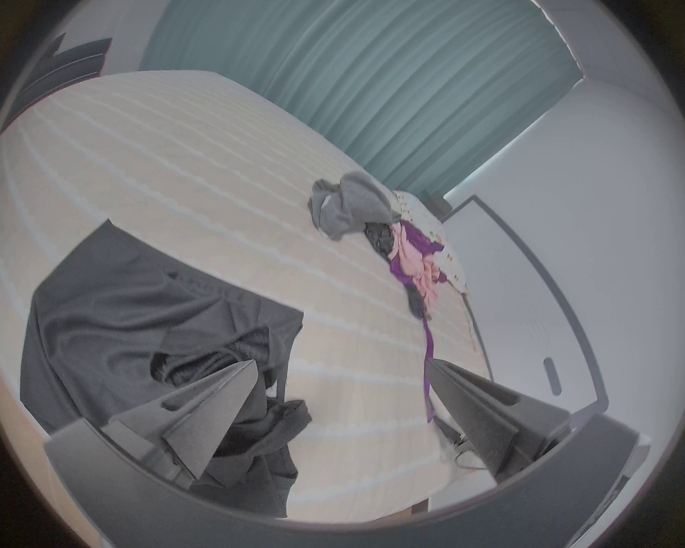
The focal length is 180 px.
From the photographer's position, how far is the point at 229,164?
308mm

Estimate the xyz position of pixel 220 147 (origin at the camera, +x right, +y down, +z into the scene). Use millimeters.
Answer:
(-270, -283, 317)

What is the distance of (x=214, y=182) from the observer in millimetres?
263

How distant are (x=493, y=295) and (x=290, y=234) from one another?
0.968 m

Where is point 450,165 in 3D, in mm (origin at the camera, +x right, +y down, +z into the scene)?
(922, -920, 1285)

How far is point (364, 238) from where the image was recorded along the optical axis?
50.9 centimetres

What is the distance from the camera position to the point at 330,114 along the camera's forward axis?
110.1 centimetres

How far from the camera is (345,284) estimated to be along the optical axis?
1.135ft

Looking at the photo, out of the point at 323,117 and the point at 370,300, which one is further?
the point at 323,117

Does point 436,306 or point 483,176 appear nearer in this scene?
point 436,306

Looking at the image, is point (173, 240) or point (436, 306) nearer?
point (173, 240)

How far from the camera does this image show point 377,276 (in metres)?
0.442

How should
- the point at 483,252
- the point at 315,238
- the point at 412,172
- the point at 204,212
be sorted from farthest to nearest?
the point at 412,172 → the point at 483,252 → the point at 315,238 → the point at 204,212

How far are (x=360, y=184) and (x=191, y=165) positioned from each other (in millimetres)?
363

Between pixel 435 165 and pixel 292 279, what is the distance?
1.635 m

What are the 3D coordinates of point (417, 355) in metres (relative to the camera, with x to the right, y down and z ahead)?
(0.170, 0.179, 0.375)

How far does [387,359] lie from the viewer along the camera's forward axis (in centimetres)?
30.8

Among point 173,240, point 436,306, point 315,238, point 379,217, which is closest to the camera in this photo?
point 173,240

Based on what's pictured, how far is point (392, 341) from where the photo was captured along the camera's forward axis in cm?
34.5

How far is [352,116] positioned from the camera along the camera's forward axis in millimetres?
1107

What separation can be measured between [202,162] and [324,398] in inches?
17.32

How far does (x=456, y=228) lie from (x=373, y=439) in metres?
1.345

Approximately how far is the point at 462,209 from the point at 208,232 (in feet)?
4.975
